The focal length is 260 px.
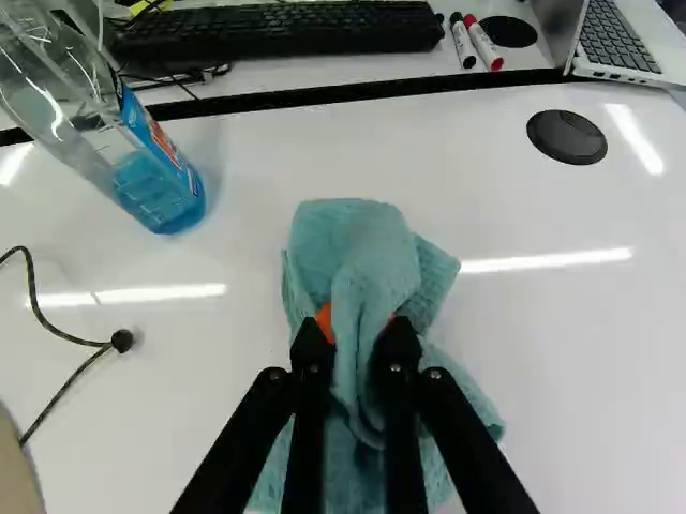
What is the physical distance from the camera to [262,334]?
211mm

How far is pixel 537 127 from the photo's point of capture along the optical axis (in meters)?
0.298

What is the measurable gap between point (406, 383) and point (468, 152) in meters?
0.271

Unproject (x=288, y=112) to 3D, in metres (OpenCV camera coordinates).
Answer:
(-0.080, -0.192, 0.320)

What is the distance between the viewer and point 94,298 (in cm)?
22.7

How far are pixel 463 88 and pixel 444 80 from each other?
2.7 centimetres

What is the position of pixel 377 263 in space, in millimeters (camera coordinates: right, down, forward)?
(13, -1, 135)

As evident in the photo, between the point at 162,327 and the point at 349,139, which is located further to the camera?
the point at 349,139

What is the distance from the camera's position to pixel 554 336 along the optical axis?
8.08 inches

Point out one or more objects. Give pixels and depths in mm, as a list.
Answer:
- green towel (354, 246): 145 mm
- bottle (162, 197): 217 mm

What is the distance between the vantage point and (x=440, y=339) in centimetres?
20.6

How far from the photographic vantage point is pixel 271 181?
0.277 metres

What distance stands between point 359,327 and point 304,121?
0.288m

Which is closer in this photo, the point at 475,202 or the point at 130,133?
the point at 130,133

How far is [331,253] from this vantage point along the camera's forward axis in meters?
0.155

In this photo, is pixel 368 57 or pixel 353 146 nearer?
pixel 353 146

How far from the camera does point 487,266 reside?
232 millimetres

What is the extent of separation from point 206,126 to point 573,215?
42.3 centimetres
